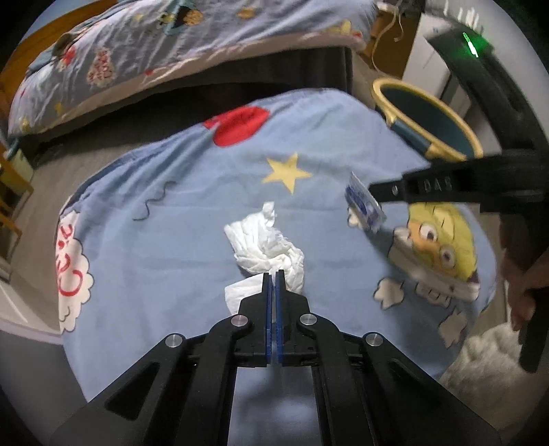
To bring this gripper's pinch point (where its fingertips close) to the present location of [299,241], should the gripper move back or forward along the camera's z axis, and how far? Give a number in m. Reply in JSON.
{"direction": "forward", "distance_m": 0.055}

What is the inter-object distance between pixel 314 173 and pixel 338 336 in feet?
0.606

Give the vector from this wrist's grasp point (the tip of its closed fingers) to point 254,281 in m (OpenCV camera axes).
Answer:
(-0.013, 0.002, 0.007)

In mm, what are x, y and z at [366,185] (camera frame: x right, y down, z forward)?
(102, -46, 215)

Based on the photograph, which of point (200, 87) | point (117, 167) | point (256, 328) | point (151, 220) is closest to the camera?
point (256, 328)

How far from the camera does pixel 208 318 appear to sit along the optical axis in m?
0.150

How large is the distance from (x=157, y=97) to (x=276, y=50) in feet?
2.110

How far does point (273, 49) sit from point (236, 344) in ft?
1.683

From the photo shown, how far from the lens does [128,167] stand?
0.207 metres

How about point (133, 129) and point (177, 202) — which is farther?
point (133, 129)

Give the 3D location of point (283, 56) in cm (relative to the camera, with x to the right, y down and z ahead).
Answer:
(2.2, -43.4, 41.0)

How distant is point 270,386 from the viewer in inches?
4.95

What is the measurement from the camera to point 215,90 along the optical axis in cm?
70.2

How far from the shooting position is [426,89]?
649 millimetres

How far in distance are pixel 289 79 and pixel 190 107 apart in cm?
41.7

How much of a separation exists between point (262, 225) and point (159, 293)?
107mm

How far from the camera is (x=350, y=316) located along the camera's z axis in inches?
6.06

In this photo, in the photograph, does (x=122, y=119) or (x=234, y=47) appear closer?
(x=234, y=47)

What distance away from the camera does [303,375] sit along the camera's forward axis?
0.427 feet

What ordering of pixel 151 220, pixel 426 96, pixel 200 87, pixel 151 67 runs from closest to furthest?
pixel 151 220 → pixel 426 96 → pixel 151 67 → pixel 200 87

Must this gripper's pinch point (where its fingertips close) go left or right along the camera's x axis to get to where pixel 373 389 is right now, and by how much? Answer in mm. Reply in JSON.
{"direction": "right", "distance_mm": 32}

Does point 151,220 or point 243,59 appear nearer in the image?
point 151,220

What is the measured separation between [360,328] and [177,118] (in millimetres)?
816

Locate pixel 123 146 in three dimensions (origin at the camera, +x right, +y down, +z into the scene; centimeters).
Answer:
(-55.7, -29.4, 59.0)

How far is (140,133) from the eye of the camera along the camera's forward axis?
2.023 feet

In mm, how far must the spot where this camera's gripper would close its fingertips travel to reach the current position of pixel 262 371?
75

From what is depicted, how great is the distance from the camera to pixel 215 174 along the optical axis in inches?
8.54
